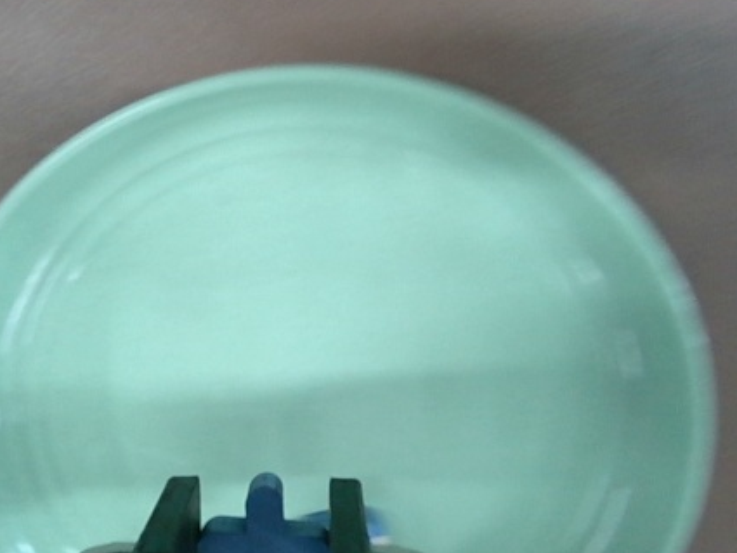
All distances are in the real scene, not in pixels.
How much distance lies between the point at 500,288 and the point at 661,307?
0.04m

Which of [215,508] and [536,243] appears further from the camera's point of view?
[215,508]

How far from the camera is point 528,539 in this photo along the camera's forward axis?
204 millimetres

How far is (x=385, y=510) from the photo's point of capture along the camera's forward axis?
0.20 metres

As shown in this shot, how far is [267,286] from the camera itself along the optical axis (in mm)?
180

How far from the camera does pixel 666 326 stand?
166mm

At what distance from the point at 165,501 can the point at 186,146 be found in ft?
0.27

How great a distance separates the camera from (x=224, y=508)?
0.20m

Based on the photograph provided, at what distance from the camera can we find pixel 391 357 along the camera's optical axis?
0.19 metres

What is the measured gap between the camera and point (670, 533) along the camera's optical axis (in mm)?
181

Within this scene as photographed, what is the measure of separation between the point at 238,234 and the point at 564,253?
8.3cm

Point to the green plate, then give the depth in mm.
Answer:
(91, 281), 174 mm

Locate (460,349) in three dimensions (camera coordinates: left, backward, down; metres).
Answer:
(-0.025, -0.187, 0.020)

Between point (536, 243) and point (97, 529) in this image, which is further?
point (97, 529)

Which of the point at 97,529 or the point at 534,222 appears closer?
the point at 534,222

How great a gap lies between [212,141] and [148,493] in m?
0.11

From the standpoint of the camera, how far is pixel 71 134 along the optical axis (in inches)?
6.69

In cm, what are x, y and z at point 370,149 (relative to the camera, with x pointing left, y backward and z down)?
(0.0, -16.6, -3.1)
